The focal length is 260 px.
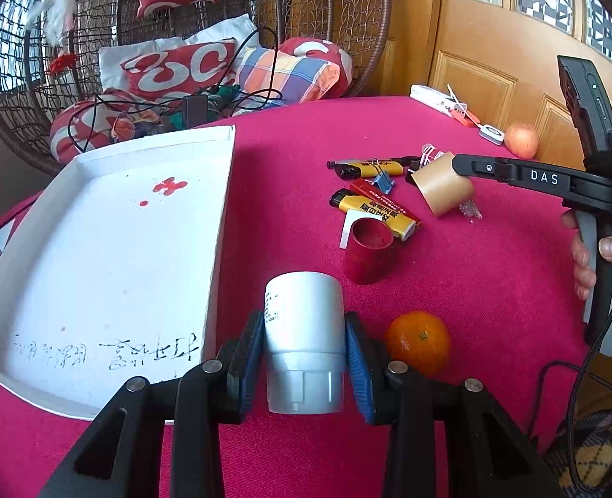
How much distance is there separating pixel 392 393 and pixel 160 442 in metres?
0.076

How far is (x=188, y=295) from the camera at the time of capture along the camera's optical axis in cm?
16.4

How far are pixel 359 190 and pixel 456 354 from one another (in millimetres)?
166

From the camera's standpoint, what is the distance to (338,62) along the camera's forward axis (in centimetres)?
43.6

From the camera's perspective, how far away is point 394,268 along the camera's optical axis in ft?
0.633

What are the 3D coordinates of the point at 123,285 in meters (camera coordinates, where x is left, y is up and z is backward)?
(0.140, -0.027, -0.162)

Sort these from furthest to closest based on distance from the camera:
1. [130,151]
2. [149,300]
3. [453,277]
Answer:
[130,151] → [453,277] → [149,300]

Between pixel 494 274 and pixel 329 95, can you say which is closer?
pixel 494 274

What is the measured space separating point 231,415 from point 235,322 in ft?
0.313

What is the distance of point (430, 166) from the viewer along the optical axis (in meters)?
0.214

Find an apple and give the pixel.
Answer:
[521,141]

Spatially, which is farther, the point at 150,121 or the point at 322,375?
the point at 150,121

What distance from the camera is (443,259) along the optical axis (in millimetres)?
200

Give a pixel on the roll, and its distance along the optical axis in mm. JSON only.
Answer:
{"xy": [443, 187], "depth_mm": 204}

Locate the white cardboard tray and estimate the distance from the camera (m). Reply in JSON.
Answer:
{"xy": [95, 242], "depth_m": 0.189}

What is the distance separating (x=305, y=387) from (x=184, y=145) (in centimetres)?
30.1

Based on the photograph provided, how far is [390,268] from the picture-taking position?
0.193 metres

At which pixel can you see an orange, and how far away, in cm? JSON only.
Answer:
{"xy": [418, 344], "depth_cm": 12.4}

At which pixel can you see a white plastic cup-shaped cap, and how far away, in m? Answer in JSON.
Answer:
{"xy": [306, 301], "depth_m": 0.102}

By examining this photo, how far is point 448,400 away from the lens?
2.52 inches

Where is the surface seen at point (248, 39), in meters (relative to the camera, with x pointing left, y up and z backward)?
(0.188, 0.697, -0.642)

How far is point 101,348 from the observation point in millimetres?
126
